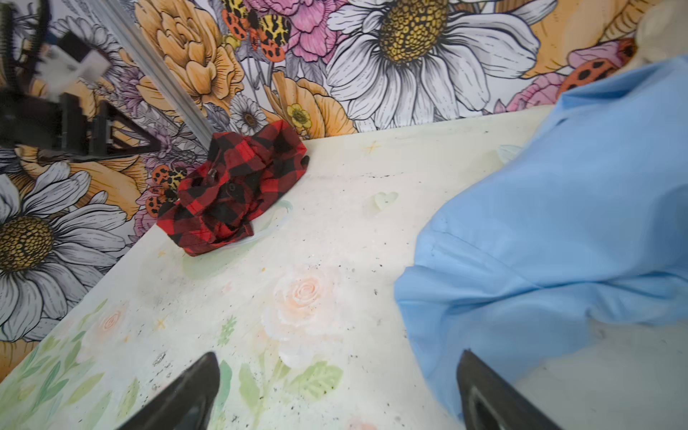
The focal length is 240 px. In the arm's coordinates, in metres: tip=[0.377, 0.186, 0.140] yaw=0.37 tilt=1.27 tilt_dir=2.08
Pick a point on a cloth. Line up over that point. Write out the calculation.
Cloth: at (234, 189)
Where the gripper would land: (404, 417)
Error right in the picture ≈ -0.208 m
Error up in the picture ≈ 0.285 m
Picture right, in the arm's axes = (cos(yaw), sin(yaw)) = (cos(0.37), sin(0.37)) = (0.932, 0.362)
Picture up, in the arm's axes = (-sin(yaw), cos(yaw)) = (-0.362, 0.932)
Move = error right * picture right + error up * picture up = -0.208 * (0.932, 0.362) + 0.285 * (-0.362, 0.932) = (-0.297, 0.190) m
New position = tip + move = (0.377, 0.186) + (-0.297, 0.190) = (0.080, 0.376) m
Distance to move = sqrt((-0.297)^2 + 0.190^2) = 0.353 m
Lined up to begin with (within 0.02 m)? 0.353 >= 0.02, so no
